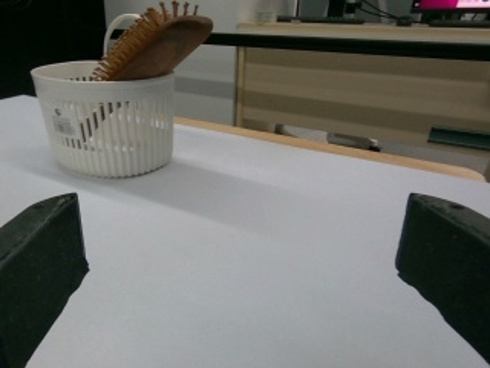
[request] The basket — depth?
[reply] About 31.9 cm.
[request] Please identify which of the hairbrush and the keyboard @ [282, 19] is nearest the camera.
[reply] The hairbrush.
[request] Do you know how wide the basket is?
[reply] About 13.2 cm.
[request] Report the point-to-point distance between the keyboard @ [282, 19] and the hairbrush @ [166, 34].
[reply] About 135.7 cm.
